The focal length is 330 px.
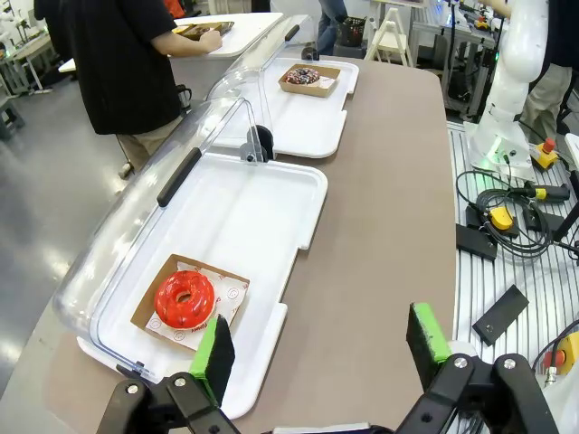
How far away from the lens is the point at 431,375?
0.310 ft

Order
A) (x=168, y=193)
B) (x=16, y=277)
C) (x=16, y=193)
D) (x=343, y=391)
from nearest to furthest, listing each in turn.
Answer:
(x=168, y=193) < (x=343, y=391) < (x=16, y=277) < (x=16, y=193)

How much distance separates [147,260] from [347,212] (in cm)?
36.3

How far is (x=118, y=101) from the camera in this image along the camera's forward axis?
2.835 feet

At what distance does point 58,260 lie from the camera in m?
1.631

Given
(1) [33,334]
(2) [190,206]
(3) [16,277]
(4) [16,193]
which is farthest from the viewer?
(4) [16,193]

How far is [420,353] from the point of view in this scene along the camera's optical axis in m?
0.110

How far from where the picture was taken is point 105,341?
0.431 meters

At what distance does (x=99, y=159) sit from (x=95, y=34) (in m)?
1.741

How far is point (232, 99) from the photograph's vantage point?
1.614 ft

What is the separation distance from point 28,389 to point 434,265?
1.855 m

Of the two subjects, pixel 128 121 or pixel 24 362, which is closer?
pixel 128 121

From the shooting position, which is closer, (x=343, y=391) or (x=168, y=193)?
(x=168, y=193)

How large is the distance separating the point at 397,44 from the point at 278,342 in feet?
5.640

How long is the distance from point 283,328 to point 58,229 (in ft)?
6.607

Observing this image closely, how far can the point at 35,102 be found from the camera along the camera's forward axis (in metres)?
3.118

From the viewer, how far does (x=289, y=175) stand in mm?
619

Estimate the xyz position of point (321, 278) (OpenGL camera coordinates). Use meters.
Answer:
(0.051, -0.088, -0.500)

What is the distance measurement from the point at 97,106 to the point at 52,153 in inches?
81.22

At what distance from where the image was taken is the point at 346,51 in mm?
2278

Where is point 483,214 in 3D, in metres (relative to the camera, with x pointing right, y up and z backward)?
(0.478, 0.016, -0.707)

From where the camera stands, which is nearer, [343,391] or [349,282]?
[343,391]

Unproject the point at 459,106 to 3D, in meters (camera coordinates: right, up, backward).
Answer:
(1.298, 0.877, -2.158)
